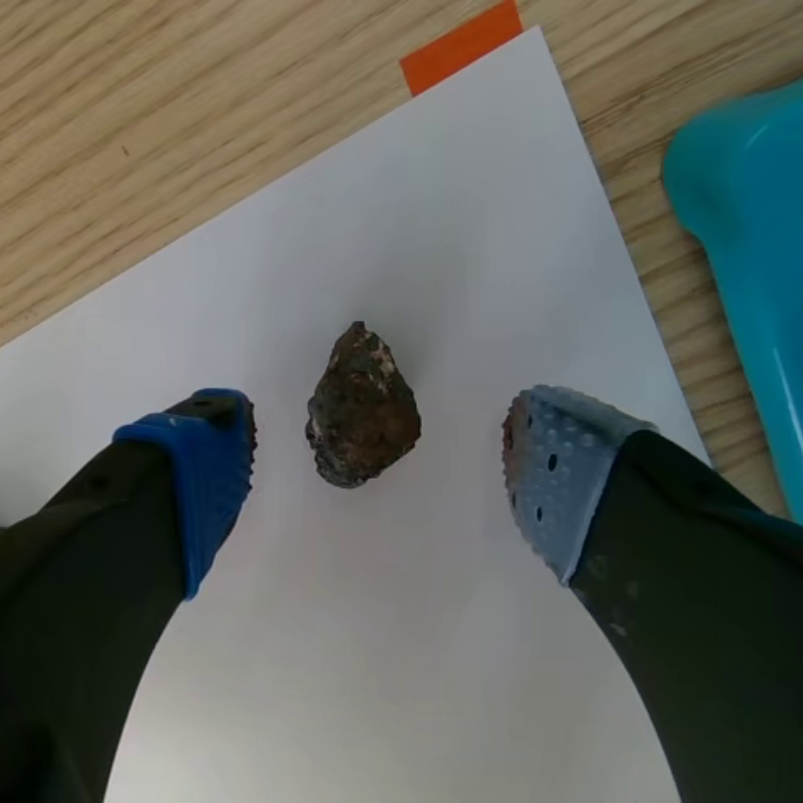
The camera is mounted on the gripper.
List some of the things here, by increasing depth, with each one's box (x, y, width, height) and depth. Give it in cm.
1. orange tape strip: [400, 0, 122, 97], 10.4 cm
2. brown rock: [306, 321, 116, 167], 10.4 cm

